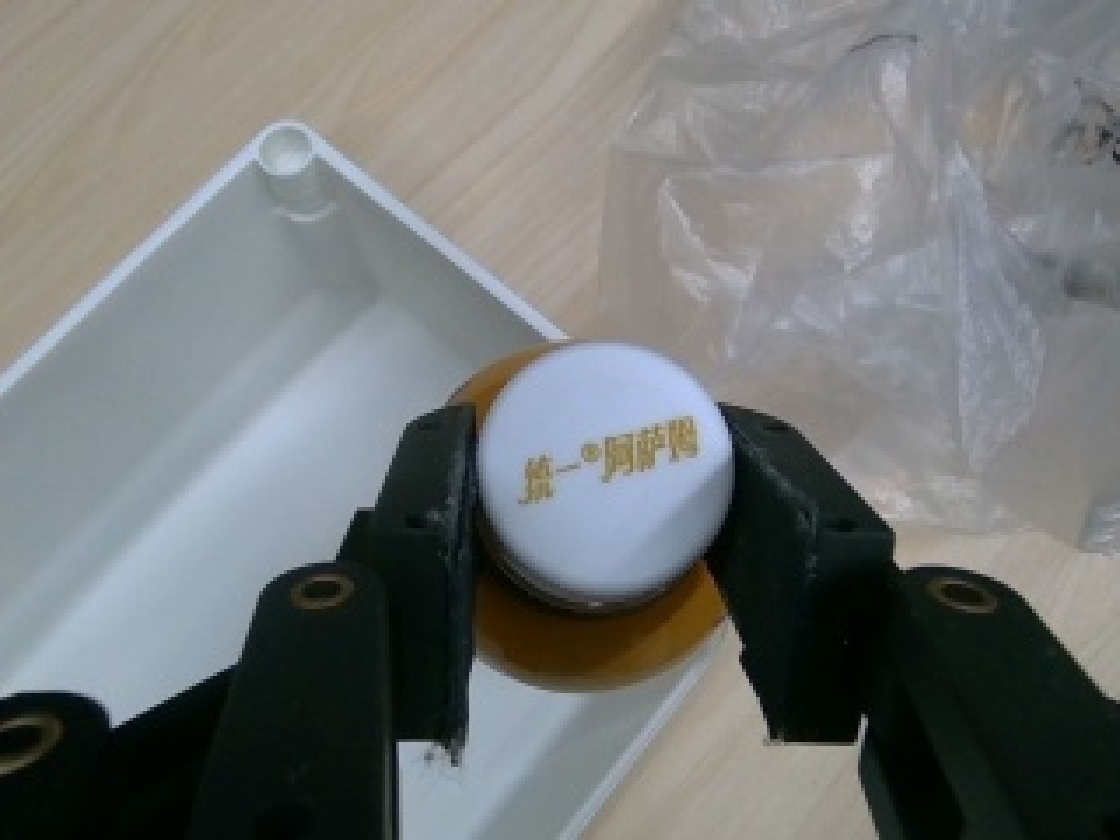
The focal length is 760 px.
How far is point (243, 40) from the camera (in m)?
0.333
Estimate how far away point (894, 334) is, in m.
0.238
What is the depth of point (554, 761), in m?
0.261
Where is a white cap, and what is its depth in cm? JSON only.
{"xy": [603, 446], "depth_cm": 9.3}
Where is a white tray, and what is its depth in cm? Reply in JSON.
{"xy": [155, 470], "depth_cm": 28.7}
